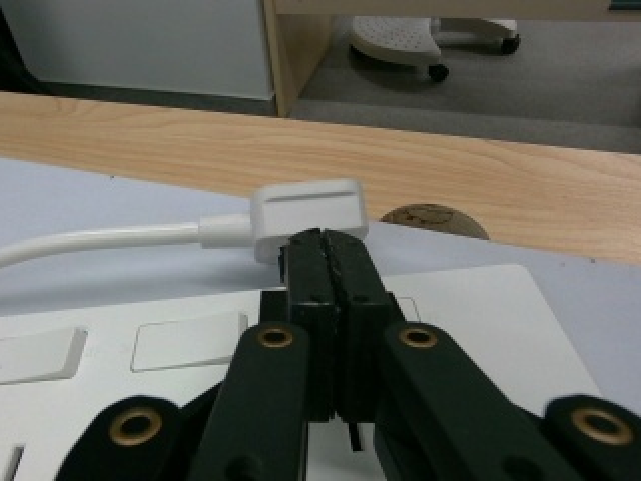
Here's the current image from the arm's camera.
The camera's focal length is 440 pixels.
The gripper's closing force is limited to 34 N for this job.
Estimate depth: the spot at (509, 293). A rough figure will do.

118mm

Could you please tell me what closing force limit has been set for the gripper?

The gripper's closing force limit is 34 N.

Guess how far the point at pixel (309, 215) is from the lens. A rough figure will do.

131mm

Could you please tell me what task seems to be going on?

Handling a white cable connector

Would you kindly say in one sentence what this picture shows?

A black two-fingered gripper is positioned at a white connector with a cable, above a white panel with raised rectangular parts on a desk-like surface.

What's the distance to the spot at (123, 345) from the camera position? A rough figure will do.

109mm

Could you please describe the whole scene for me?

A black gripper with brass-coloured ring fittings reaches over a white power strip-like panel towards a white connector on a white cable. These rest on a pale surface with a light wood-grain edge beyond it. In the background there are a grey floor, part of a wooden furniture panel and a white base with black casters.

